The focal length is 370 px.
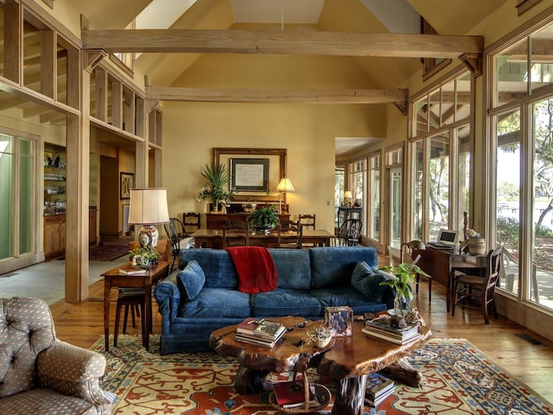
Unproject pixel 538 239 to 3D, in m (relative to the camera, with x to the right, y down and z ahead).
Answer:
(2.76, 0.34, 4.02)

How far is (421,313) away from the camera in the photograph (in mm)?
4418

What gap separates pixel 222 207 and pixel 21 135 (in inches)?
166

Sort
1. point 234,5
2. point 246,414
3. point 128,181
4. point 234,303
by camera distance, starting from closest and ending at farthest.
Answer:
point 246,414 → point 234,303 → point 234,5 → point 128,181

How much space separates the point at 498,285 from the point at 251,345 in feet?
12.0

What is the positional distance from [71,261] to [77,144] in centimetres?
147

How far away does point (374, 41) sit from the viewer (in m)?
4.64

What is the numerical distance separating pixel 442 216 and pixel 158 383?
5.16 m

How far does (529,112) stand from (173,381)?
4390mm

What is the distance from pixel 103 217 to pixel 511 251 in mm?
10484

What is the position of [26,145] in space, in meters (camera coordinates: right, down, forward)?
(-4.80, -1.19, 7.03)

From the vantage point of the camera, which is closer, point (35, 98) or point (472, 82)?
point (35, 98)

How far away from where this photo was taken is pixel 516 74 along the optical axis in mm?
4291

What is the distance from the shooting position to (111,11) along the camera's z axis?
497 centimetres

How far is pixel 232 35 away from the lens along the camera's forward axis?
14.9 ft

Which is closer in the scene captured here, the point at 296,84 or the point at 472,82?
the point at 472,82

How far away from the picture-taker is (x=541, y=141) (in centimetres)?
398

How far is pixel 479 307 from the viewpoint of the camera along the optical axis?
4.68 m

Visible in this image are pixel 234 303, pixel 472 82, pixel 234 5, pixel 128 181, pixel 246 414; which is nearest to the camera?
pixel 246 414

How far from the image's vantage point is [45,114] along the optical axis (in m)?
7.17

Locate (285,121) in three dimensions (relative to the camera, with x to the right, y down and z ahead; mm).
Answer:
(218, -2080, 9081)

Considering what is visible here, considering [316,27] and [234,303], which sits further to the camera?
[316,27]

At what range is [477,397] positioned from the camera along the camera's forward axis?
2613 millimetres
